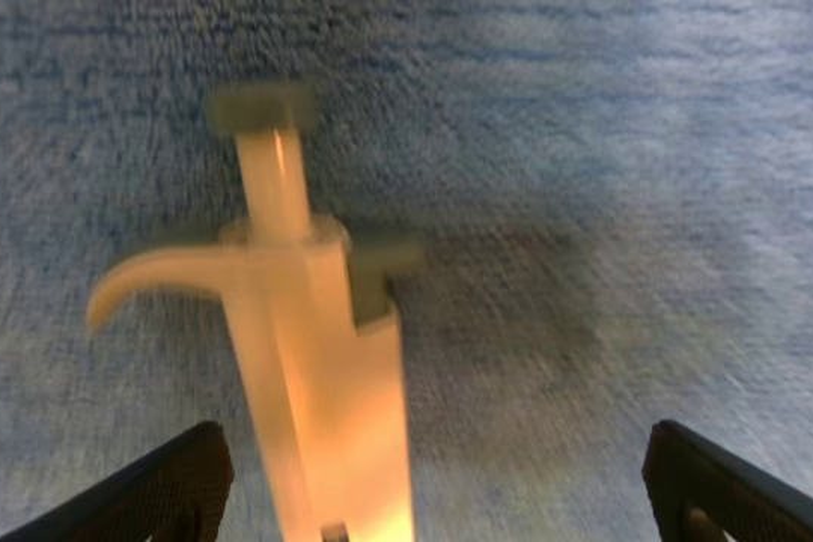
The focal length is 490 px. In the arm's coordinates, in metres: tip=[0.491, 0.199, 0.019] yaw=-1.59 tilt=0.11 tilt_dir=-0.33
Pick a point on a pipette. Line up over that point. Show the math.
Pipette: at (315, 377)
Going straight down, the gripper lands at: (430, 378)
Error right in the picture ~ -0.022 m
Error up in the picture ~ 0.016 m
Picture right, in the arm's axes = (cos(yaw), sin(yaw)) = (cos(-1.59), sin(-1.59)) = (-0.019, -1.000)
Picture up, in the arm's axes = (-sin(yaw), cos(yaw)) = (1.000, -0.019)
Move = error right * picture right + error up * picture up = -0.022 * (-0.019, -1.000) + 0.016 * (1.000, -0.019) = (0.016, 0.022) m
New position = tip + move = (0.491, 0.199) + (0.016, 0.022) = (0.507, 0.221) m
Distance to move = sqrt(0.016**2 + 0.022**2) = 0.027 m
Lined up to begin with (within 0.02 m)? 0.027 >= 0.02, so no
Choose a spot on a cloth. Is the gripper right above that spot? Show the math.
Cloth: at (736, 182)
Going straight down, the gripper lands at: (430, 378)
Error right in the picture ~ 0.064 m
Error up in the picture ~ 0.049 m
Picture right, in the arm's axes = (cos(yaw), sin(yaw)) = (cos(-1.59), sin(-1.59)) = (-0.019, -1.000)
Picture up, in the arm's axes = (-sin(yaw), cos(yaw)) = (1.000, -0.019)
Move = error right * picture right + error up * picture up = 0.064 * (-0.019, -1.000) + 0.049 * (1.000, -0.019) = (0.048, -0.065) m
New position = tip + move = (0.491, 0.199) + (0.048, -0.065) = (0.539, 0.134) m
Distance to move = sqrt(0.048**2 + (-0.065)**2) = 0.081 m
Lined up (within 0.02 m)? 0.081 >= 0.02, so no
